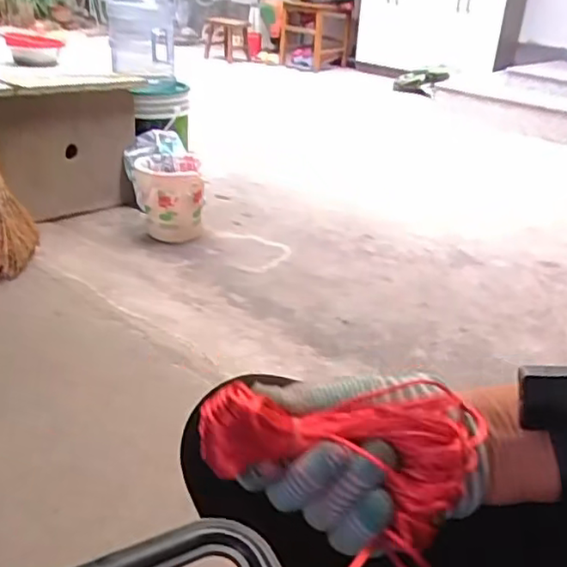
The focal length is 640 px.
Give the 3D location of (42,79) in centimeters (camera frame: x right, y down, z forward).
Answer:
(-94.2, -79.6, 252.5)

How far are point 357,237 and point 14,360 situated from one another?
1.22 metres

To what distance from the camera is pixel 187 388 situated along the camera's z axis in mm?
1346

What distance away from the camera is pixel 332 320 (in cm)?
170.8

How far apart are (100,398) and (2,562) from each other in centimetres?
43.0

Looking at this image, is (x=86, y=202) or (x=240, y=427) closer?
(x=240, y=427)

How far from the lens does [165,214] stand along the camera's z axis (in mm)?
2069

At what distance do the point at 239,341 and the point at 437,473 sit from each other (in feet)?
4.06

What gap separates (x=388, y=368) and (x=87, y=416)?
67.3cm

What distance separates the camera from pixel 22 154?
6.630 ft

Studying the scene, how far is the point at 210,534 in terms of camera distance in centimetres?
26.7

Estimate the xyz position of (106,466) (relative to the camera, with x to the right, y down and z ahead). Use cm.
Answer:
(-31.7, 32.9, 112.5)

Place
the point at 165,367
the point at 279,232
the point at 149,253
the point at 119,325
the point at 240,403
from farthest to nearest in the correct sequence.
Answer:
the point at 279,232
the point at 149,253
the point at 119,325
the point at 165,367
the point at 240,403

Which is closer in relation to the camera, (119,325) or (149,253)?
(119,325)

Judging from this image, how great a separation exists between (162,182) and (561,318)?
122.3 centimetres

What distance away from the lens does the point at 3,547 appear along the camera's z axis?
0.92 metres

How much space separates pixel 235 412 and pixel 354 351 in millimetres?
1207

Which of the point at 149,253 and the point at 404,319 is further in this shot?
the point at 149,253

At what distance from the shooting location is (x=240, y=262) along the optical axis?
201.5 cm

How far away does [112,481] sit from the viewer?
110.0 cm

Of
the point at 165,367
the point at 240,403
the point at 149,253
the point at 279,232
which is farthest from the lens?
the point at 279,232

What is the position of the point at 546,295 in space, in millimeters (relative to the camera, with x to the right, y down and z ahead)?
(779, 35, 1882)

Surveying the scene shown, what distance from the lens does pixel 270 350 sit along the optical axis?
149.0cm
